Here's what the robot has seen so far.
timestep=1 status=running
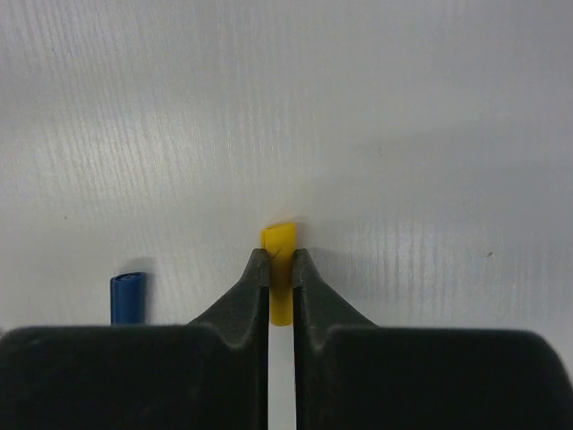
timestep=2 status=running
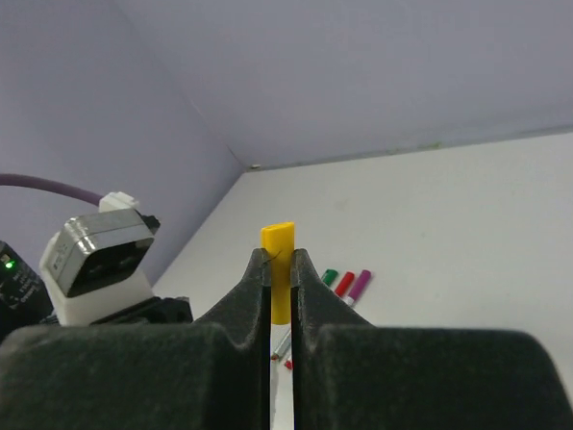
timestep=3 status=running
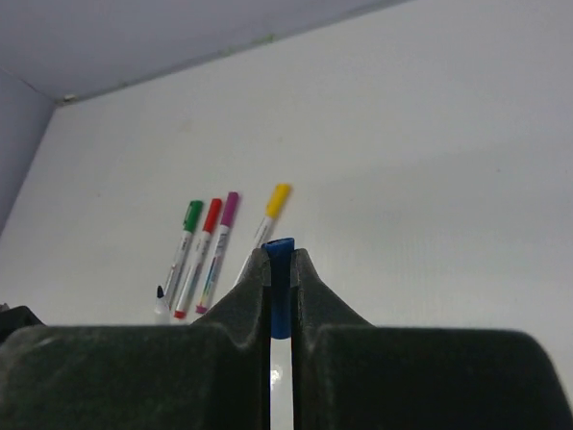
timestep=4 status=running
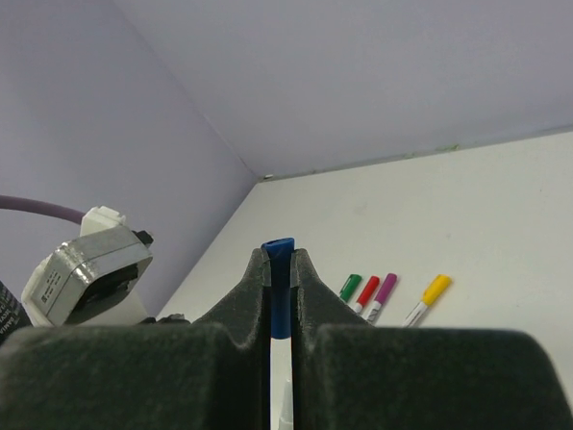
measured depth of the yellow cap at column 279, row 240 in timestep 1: 141 mm
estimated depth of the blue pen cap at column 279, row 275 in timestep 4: 121 mm
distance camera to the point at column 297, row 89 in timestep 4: 700 mm
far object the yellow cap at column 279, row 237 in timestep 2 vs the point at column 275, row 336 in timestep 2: the yellow cap at column 279, row 237 in timestep 2
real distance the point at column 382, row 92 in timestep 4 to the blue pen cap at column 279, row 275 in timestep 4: 562 mm
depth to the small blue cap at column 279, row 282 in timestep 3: 119 mm
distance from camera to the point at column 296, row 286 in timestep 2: 103 mm
